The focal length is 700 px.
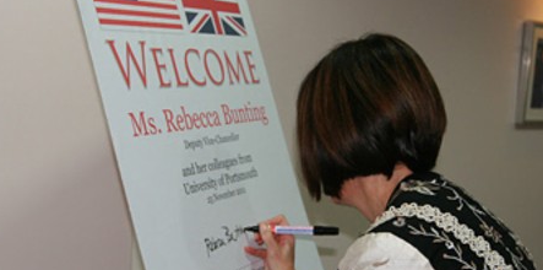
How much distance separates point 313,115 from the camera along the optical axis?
136 centimetres

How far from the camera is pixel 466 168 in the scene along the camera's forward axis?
3.12 metres

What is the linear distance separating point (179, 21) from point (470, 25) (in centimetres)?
194

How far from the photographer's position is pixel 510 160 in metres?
3.37

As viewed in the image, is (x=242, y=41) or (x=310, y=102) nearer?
(x=310, y=102)

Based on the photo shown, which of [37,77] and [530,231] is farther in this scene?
[530,231]

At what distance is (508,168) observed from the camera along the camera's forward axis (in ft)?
11.0

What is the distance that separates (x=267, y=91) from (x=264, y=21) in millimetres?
566

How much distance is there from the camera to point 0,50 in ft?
4.75

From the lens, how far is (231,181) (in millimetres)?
1510

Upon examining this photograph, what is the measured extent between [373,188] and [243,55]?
0.49 m

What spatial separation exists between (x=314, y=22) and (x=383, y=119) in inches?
46.1

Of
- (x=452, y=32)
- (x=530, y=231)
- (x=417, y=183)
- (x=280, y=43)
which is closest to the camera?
(x=417, y=183)

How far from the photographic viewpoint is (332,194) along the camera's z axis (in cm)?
140

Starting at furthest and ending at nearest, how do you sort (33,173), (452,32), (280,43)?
(452,32), (280,43), (33,173)

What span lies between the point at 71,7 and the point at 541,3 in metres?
2.69

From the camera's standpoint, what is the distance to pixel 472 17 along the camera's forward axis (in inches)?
121

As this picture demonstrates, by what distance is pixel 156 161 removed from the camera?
133cm

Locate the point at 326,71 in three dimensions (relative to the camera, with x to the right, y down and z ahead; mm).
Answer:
(106, -122, 1359)

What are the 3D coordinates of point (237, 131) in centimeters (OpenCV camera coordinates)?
(-8, -1, 157)

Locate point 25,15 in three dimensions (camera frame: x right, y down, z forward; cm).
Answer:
(-53, -25, 149)

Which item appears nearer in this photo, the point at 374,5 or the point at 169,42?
the point at 169,42

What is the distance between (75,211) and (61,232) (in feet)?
0.18
